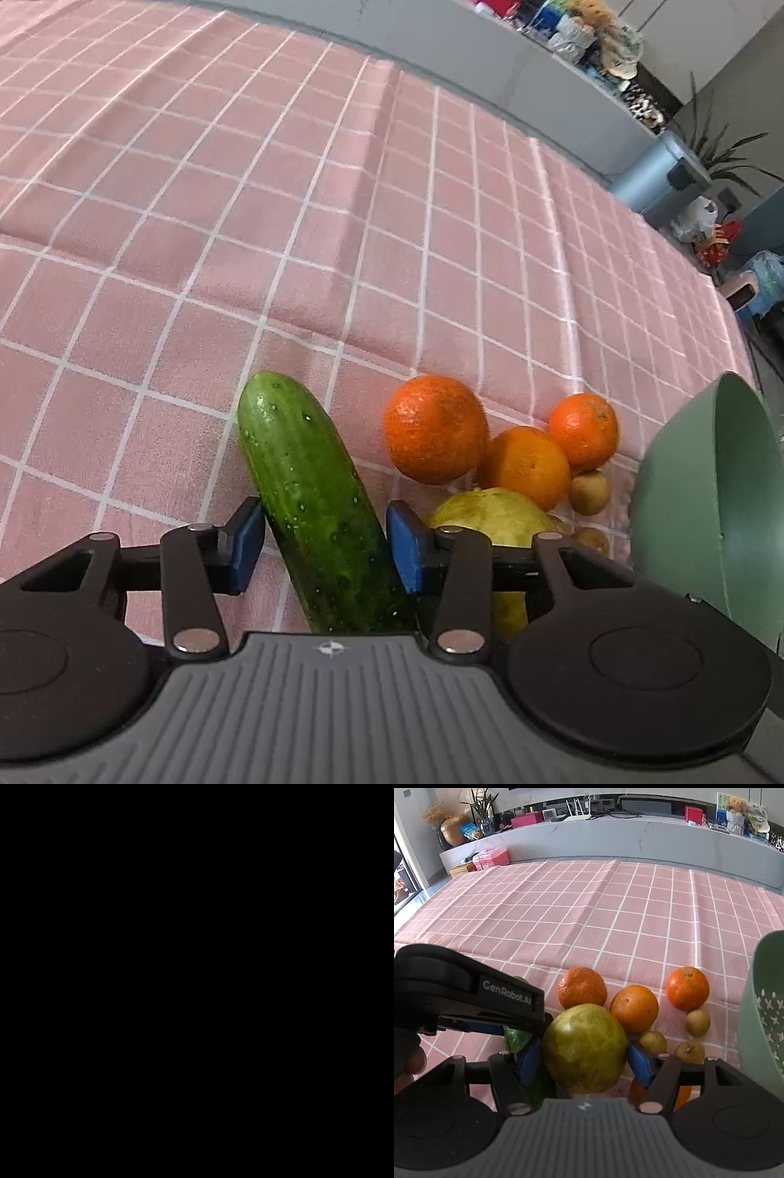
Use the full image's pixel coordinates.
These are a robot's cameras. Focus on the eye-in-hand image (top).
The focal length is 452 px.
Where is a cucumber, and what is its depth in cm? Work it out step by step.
Position in the image: (314, 495)
Endpoints: (271, 527), (366, 489)
Size in pixels = sqrt((366 - 271)^2 + (527 - 489)^2) = 102 px
Real size ≈ 3.4 cm
Depth = focal length * real size / size in pixels = 452 * 3.4 / 102 = 15.1 cm
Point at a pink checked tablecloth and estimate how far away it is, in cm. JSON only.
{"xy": [88, 272], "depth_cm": 18.4}
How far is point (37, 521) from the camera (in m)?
0.143
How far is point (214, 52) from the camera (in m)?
0.283
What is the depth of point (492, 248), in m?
0.283
